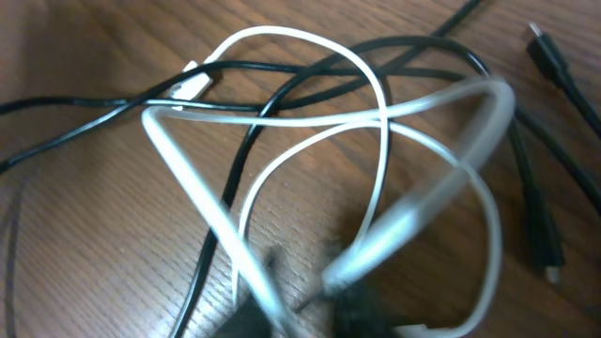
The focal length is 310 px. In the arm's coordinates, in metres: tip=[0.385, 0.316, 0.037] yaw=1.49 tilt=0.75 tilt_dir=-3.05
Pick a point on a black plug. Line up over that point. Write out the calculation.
Black plug: at (543, 233)
Where the gripper would land: (312, 275)
Error right in the picture ≈ 0.093 m
Error up in the picture ≈ 0.017 m
Picture right, in the arm's axes = (cos(yaw), sin(yaw)) = (cos(1.49), sin(1.49)) = (0.081, 0.997)
Picture up, in the arm's axes = (-sin(yaw), cos(yaw)) = (-0.997, 0.081)
Move = error right * picture right + error up * picture up = 0.093 * (0.081, 0.997) + 0.017 * (-0.997, 0.081) = (-0.009, 0.094) m
Goal = tip + move = (0.385, 0.316) + (-0.009, 0.094) = (0.376, 0.410) m
Distance to move = sqrt((-0.009)^2 + 0.094^2) = 0.094 m
Already lined up (within 0.02 m)? 0.094 >= 0.02, so no
